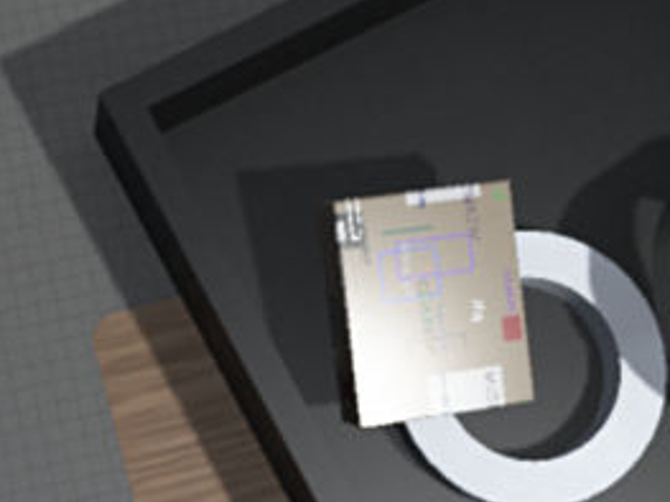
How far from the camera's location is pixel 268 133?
2.613ft

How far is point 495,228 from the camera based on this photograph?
74.2cm

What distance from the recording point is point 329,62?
80.5 centimetres

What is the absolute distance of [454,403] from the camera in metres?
0.738
